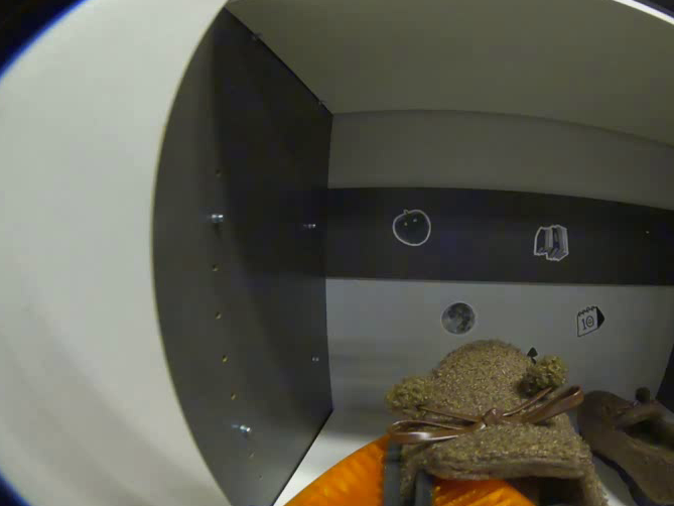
(1) What's the depth to the spot at pixel 313,239?
Solution: About 34.7 cm
(2) If I'm looking through this camera, how far away is the spot at pixel 282,331?
Solution: About 27.3 cm
(3) The spot at pixel 667,320 is how far from the camera?
Solution: About 24.6 cm
(4) How far does the spot at pixel 301,439 lie from the point of view of this shot?
Solution: About 28.4 cm
